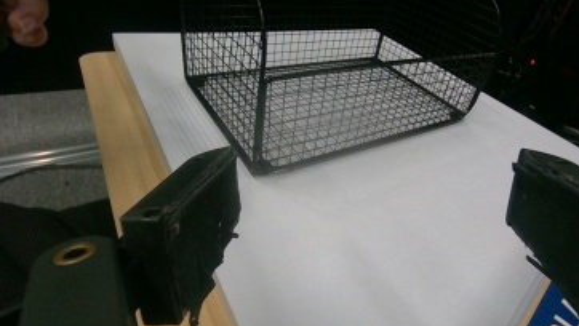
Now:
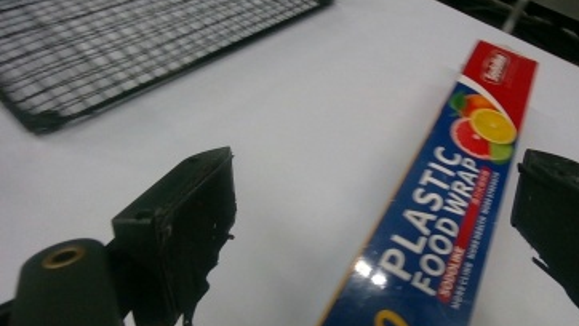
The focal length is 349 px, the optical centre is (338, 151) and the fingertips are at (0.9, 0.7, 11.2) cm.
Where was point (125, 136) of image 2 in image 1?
[312, 190]
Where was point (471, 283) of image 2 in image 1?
out of view
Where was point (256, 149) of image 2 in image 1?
[404, 219]
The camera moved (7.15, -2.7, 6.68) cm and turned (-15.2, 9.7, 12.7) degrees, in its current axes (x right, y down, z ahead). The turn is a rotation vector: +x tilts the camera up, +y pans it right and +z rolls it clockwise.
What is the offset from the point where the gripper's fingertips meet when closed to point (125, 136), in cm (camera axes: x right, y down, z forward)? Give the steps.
Match in image 1: (312, 190)
Lens distortion: small
Without the rotation = (312, 190) rotated by (15.2, -9.7, -12.7) degrees = (250, 109)
Disparity in x = 250 - 125 = 125 px
Pixels from centre = 250 - 338 = -88 px
Depth = (focal length · move right - pixels from centre · move ahead) / disparity = (349 · 7.15 - (-88) · 6.68) / 125 = (2495.35 - (-587.84)) / 125 = 3083.19 / 125 = 24.7 cm
Right of the camera = (x - centre x) · depth / focal length = (125 - 338) · 24.7 / 349 = -15.1 cm
Down from the camera = (y - centre y) · depth / focal length = (136 - 151) · 24.7 / 349 = -1.1 cm
Offset = (right, down, depth) - fingertips = (-15.1, -1.1, 24.7) - (0.9, 0.7, 11.2) = (-16.0, -1.8, 13.5) cm
Would the fingertips close on that exact spot? no
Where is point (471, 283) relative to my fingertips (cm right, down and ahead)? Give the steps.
Match in image 1: out of view, so can't triangulate
Depth ≈ 15.0 cm
Right of the camera = (x - centre x) · depth / focal length = (471 - 338) · 15.0 / 349 = 5.7 cm
Down from the camera = (y - centre y) · depth / focal length = (283 - 151) · 15.0 / 349 = 5.7 cm
Offset = (right, down, depth) - fingertips = (5.7, 5.7, 15.0) - (0.9, 0.7, 11.2) = (4.8, 5.0, 3.8) cm
Would the fingertips close on that exact spot? no
